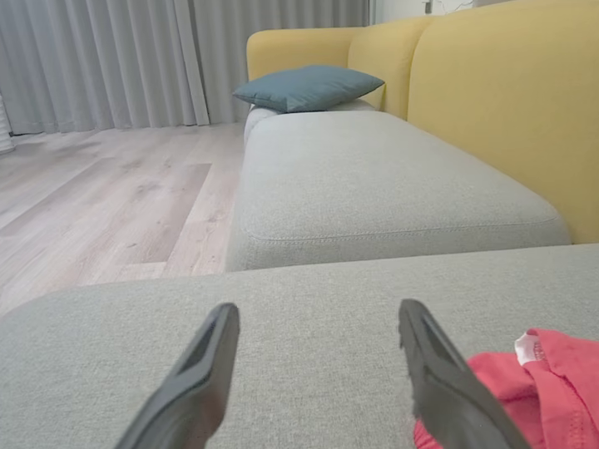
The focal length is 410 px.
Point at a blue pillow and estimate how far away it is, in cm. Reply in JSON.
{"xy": [314, 87], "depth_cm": 157.6}
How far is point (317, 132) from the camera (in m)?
1.13
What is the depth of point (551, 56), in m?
0.72
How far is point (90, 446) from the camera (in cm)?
24.5
